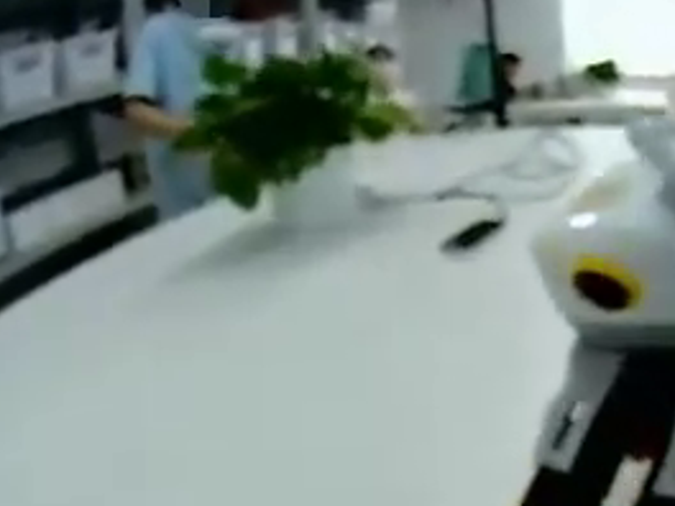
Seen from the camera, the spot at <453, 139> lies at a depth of 170 centimeters.
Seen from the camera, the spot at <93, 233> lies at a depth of 269 centimeters.
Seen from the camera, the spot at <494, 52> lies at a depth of 196 centimeters.
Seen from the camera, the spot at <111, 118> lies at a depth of 277 centimeters.
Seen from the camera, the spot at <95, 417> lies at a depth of 44 centimeters.
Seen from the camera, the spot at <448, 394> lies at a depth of 36 centimeters.
